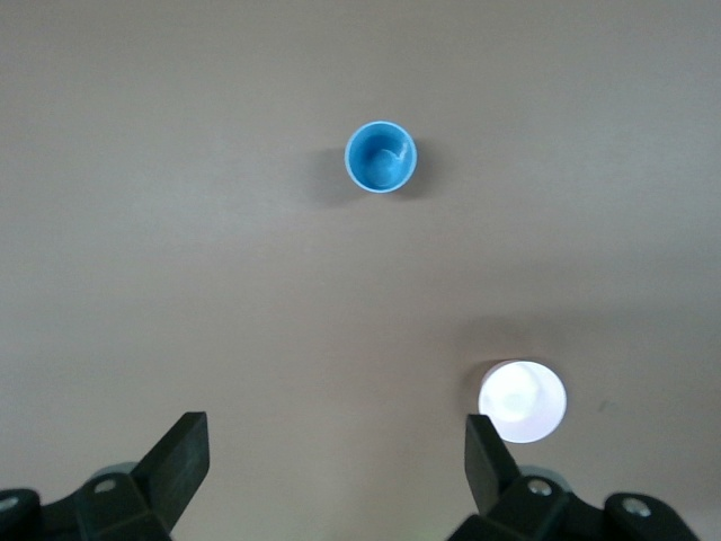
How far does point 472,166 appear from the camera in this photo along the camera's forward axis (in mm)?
600

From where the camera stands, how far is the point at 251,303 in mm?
636

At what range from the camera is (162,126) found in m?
0.606

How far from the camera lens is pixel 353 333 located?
25.06 inches

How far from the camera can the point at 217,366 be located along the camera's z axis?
2.132ft

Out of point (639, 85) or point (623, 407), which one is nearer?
point (639, 85)

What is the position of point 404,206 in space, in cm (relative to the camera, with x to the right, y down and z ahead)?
(5.7, -9.6, 61.1)

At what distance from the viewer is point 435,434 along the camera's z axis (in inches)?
25.69

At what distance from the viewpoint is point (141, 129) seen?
60.8 cm

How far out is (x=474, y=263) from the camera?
0.618 m

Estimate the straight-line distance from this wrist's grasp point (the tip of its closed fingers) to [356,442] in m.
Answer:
0.529

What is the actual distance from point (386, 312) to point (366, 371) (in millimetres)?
93

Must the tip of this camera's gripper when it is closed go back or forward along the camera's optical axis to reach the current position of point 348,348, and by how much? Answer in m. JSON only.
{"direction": "forward", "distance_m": 0.476}

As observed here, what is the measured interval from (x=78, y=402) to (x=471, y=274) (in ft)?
2.050

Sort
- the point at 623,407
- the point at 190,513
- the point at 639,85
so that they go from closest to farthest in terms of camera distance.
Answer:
the point at 639,85, the point at 623,407, the point at 190,513

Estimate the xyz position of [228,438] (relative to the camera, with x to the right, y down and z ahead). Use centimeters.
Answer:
(-20.8, 25.0, 66.4)

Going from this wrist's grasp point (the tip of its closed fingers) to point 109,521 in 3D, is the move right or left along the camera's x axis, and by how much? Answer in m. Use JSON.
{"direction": "left", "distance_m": 0.046}

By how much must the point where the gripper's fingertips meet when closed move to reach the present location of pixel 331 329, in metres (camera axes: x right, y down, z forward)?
(-0.037, 0.017, 0.473)

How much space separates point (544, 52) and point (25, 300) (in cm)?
82.1

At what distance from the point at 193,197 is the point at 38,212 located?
23.0 cm

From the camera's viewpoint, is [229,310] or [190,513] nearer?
[229,310]

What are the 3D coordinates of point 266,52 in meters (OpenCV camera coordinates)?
(-0.132, -0.302, 0.588)

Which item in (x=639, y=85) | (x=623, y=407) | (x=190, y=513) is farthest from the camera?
(x=190, y=513)

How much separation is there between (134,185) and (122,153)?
0.046 metres

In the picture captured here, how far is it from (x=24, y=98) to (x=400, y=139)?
529mm

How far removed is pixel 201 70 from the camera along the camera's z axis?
59.4cm
